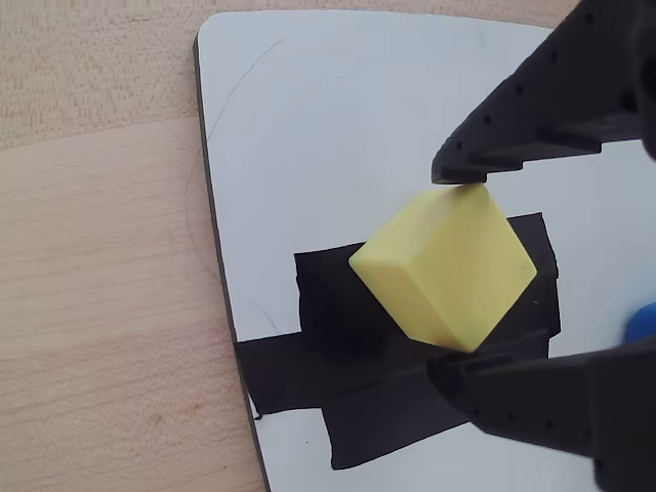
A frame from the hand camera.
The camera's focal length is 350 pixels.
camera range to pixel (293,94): 149 millimeters
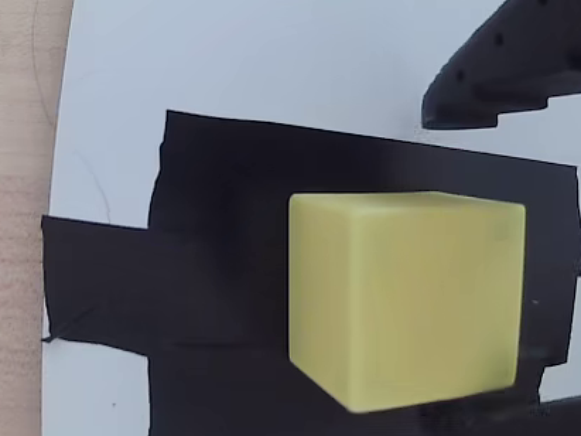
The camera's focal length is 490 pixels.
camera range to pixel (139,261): 140 millimeters
